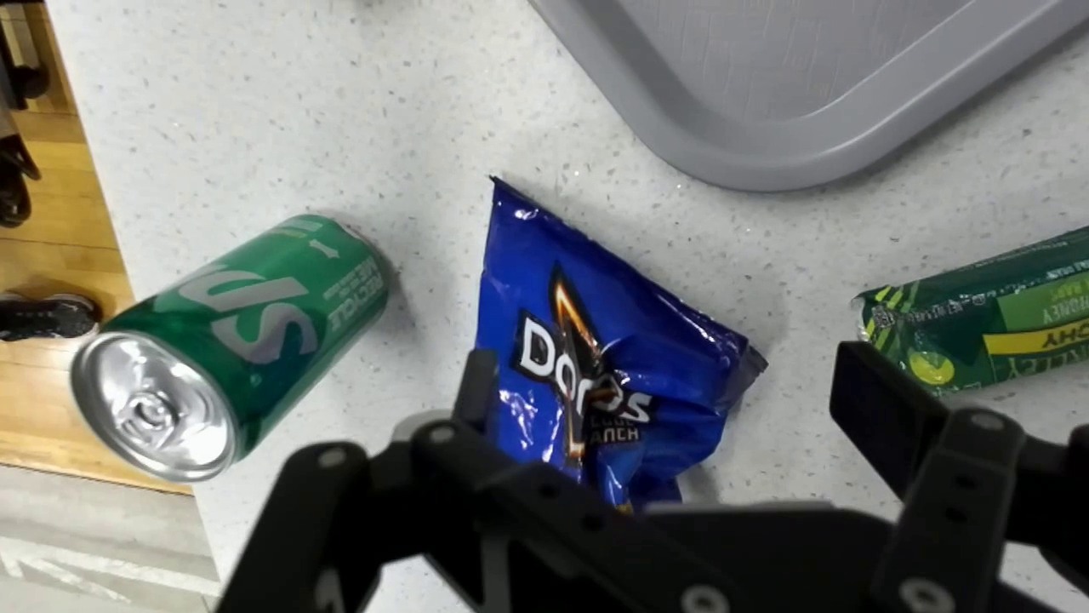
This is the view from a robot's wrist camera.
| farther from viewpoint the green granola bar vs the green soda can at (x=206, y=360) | green granola bar |
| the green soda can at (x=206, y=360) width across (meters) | 0.05 |
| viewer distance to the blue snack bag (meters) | 0.21 |
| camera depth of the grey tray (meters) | 0.21 |
